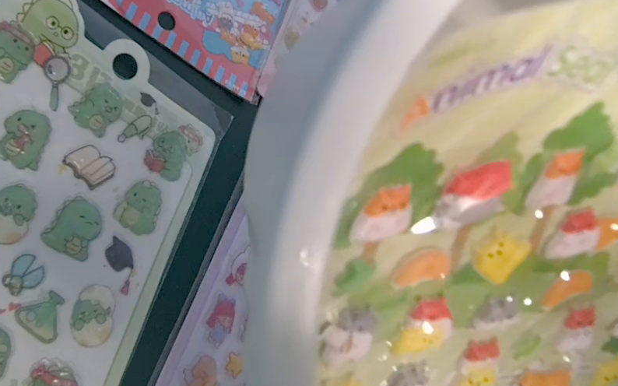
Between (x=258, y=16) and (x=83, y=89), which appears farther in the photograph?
(x=258, y=16)

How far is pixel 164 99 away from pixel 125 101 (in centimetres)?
1.6

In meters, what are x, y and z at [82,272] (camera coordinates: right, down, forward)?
(-0.079, 0.025, 0.179)

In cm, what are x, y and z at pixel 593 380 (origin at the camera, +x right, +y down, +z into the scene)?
(6.8, 4.1, 14.0)

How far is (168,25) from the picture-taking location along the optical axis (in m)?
0.202

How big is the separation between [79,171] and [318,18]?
0.135 m

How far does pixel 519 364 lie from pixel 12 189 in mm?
154

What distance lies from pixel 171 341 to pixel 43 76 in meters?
0.101

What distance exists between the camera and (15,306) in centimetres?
16.6

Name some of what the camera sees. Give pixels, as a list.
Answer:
- storage box [336, 110]

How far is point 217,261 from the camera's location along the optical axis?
21.3 centimetres

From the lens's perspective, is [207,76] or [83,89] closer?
[83,89]

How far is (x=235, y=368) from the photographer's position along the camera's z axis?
0.706ft

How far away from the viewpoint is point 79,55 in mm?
179

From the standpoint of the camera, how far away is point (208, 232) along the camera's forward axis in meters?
0.211

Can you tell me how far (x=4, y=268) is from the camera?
16.4cm

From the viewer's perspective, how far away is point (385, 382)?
12.1 centimetres
